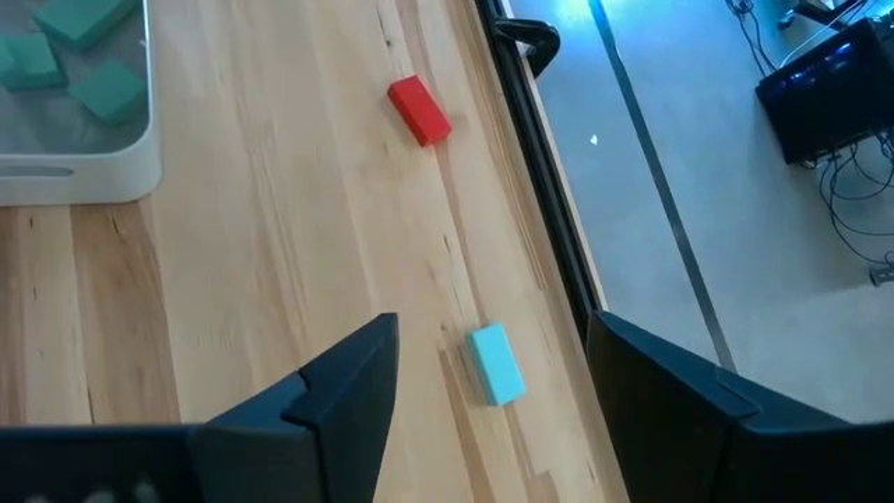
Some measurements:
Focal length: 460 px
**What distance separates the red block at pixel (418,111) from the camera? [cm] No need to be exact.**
40 cm.

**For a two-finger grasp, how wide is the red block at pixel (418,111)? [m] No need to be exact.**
0.04 m.

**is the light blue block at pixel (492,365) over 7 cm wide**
No.

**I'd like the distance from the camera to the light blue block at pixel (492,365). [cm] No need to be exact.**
36 cm.

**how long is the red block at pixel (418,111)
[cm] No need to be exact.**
7 cm.

